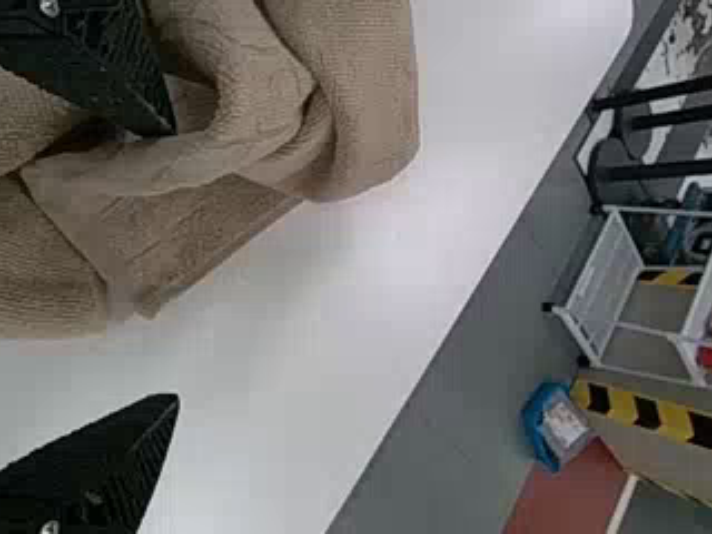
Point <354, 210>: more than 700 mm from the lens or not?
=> No
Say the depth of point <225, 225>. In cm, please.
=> Roughly 28.2 cm
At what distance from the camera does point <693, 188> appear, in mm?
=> Roughly 2280 mm
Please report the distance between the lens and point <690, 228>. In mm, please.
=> Roughly 2207 mm
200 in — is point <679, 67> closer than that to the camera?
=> Yes
